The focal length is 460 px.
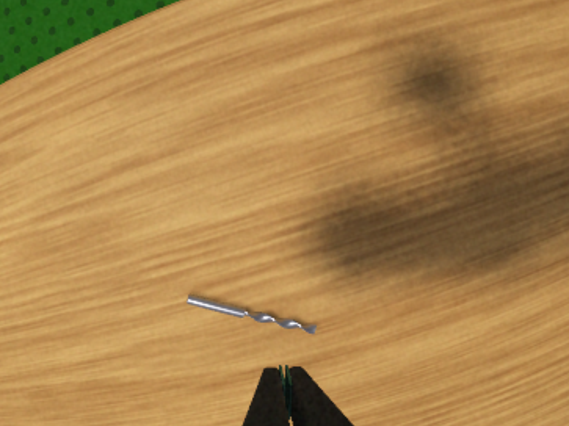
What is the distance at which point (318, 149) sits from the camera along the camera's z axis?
242mm

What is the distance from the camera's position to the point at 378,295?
26.3 cm

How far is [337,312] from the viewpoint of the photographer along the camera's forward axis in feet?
0.87

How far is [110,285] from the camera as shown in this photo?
0.861ft

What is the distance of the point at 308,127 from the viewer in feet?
0.78

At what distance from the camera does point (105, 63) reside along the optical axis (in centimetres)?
23.0

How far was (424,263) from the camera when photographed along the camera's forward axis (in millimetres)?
258

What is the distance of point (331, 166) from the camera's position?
24.4cm

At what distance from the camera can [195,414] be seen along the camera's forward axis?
0.936 feet
